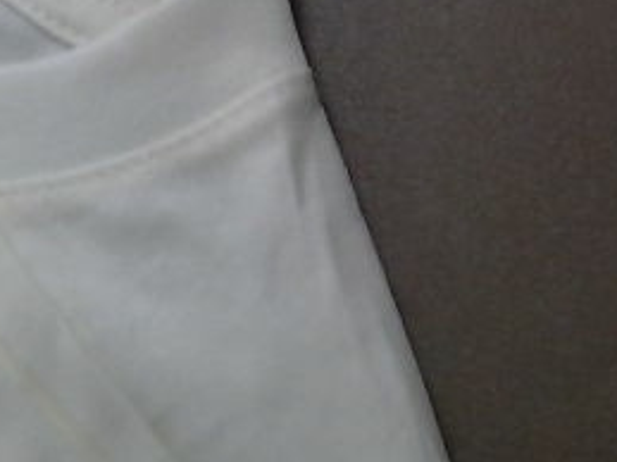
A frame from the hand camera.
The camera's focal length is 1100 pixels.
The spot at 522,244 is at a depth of 16.6 centimetres.
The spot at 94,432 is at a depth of 16.7 centimetres.
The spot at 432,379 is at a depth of 16.3 centimetres.
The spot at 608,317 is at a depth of 16.1 centimetres.
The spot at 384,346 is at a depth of 16.4 centimetres.
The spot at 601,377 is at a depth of 15.9 centimetres.
